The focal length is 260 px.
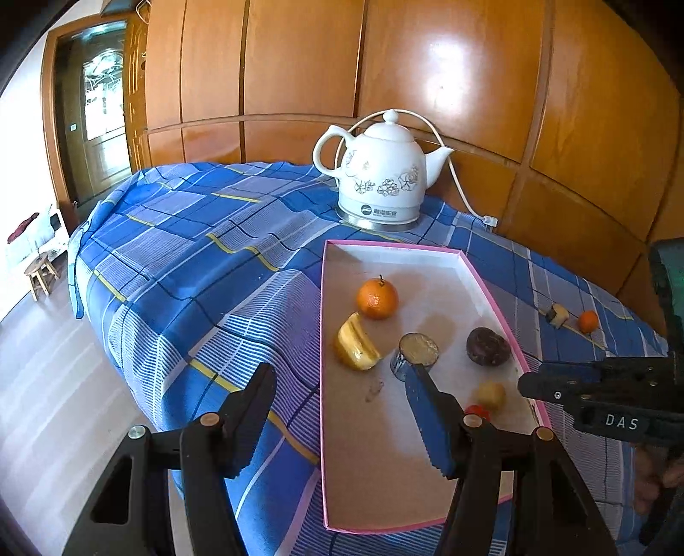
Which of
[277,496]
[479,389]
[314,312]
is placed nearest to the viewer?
[277,496]

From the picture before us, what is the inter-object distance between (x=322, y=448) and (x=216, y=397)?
0.102 m

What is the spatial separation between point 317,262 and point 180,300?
0.549 ft

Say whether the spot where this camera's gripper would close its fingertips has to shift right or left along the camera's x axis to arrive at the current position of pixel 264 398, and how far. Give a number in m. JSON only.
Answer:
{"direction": "left", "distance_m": 0.029}

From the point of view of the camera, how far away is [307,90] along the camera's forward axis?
491mm

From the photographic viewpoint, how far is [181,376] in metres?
0.194

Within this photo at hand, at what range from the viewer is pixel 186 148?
2.567 ft

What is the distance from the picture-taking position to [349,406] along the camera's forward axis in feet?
0.622

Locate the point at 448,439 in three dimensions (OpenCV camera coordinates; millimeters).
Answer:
(33, 43, 67)

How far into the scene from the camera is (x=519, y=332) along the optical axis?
0.268 m

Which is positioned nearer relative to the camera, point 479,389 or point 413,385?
point 413,385

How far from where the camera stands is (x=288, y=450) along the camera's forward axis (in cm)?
15.3

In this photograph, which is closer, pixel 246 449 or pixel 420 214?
pixel 246 449

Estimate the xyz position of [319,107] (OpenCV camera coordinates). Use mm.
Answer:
(-49, -459, 511)

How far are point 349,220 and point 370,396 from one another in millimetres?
304

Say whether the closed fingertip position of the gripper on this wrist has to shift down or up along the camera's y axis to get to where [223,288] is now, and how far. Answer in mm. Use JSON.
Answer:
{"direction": "up", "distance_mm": 46}

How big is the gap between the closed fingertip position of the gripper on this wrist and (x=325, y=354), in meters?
0.094

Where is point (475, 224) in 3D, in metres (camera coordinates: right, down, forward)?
(0.281, -0.153, 0.481)

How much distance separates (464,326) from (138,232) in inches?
21.84

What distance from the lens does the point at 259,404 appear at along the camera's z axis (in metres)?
0.089

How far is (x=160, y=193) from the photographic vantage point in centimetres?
53.0

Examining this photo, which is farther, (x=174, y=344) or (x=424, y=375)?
(x=174, y=344)

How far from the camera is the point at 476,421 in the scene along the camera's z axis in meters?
0.071

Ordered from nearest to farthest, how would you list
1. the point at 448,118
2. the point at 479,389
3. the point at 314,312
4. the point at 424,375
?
the point at 424,375 → the point at 479,389 → the point at 314,312 → the point at 448,118

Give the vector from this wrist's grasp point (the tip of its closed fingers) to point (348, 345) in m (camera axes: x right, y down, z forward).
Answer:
(0.007, 0.003, 0.077)

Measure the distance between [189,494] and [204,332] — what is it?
0.213 m

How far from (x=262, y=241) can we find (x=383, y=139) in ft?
0.773
